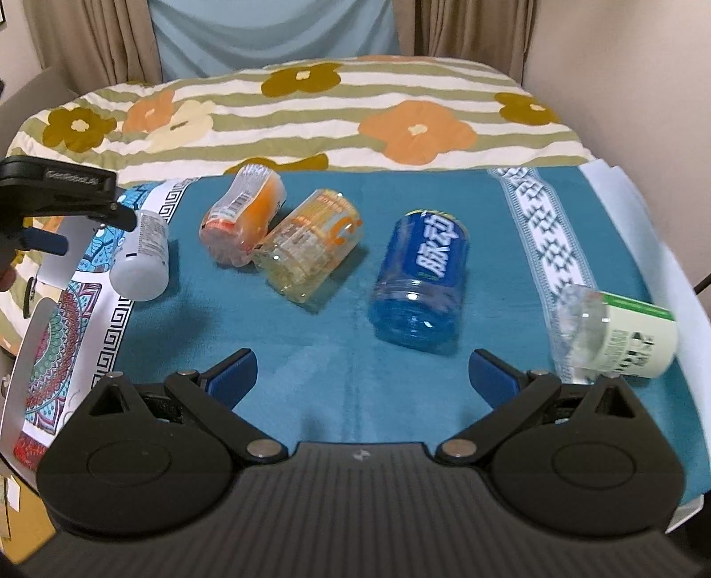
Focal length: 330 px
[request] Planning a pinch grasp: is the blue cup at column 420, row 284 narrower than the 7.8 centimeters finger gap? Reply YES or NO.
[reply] YES
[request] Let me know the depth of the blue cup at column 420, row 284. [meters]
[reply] Its depth is about 0.208 meters.
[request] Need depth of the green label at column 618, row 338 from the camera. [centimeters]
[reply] 17.9 centimeters from the camera.
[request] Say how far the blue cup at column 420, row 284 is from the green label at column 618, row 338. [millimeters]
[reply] 153 millimeters or so.
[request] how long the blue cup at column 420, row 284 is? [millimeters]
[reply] My estimate is 105 millimeters.
